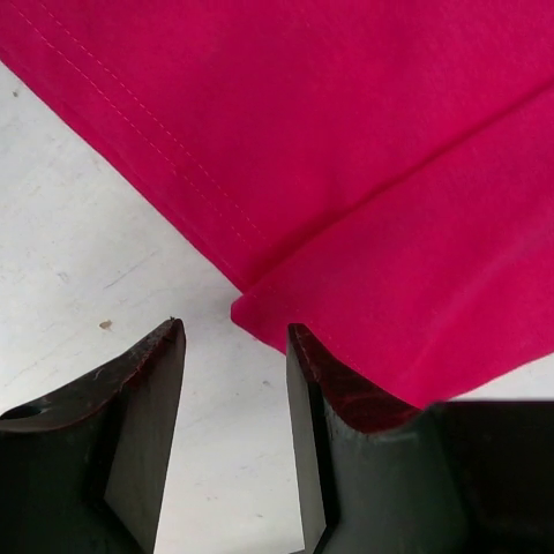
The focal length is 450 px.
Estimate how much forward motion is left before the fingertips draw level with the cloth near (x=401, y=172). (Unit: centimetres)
about 4.4 cm
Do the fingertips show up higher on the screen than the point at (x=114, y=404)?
yes
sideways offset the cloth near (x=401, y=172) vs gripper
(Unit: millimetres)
right: 56 mm
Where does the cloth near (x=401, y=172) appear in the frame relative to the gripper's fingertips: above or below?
above
